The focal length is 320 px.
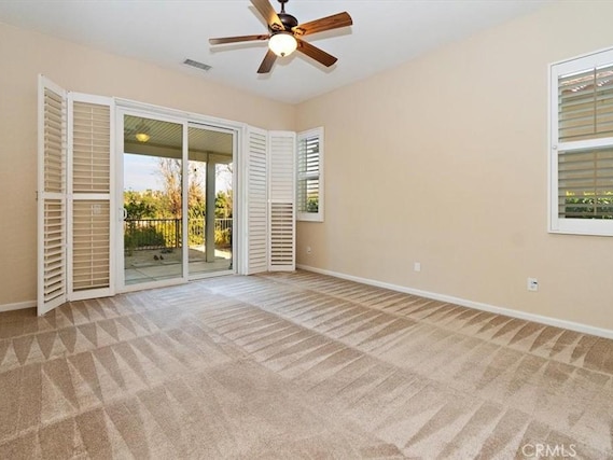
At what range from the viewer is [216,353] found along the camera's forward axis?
2478 mm

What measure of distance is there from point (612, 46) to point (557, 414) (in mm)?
3093

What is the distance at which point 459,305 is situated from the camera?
151 inches

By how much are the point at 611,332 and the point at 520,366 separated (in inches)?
48.8

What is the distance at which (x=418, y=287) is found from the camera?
428 centimetres

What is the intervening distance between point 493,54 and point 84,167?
4873mm

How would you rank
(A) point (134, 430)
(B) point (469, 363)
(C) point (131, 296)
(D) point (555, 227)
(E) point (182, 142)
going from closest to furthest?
(A) point (134, 430), (B) point (469, 363), (D) point (555, 227), (C) point (131, 296), (E) point (182, 142)

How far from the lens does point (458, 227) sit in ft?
12.7

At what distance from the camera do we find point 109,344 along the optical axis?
2.60 m

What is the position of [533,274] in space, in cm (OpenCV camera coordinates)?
(230, 45, 331)

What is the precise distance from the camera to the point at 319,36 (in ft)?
11.9

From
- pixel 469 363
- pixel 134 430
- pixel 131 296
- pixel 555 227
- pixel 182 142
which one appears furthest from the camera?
pixel 182 142

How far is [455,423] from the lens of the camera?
172 centimetres

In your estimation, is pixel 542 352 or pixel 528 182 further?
pixel 528 182

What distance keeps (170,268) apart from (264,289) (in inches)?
77.9

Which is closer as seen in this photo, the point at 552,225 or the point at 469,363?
the point at 469,363

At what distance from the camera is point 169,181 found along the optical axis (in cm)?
492

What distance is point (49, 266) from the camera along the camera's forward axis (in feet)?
11.1

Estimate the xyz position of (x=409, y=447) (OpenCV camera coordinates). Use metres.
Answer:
(0.49, 1.04, 1.54)

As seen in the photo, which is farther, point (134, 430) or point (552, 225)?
point (552, 225)

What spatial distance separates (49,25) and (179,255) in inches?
131

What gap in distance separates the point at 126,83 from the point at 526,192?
4.97 metres

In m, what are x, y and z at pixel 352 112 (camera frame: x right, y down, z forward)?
(0.72, -1.84, 5.06)
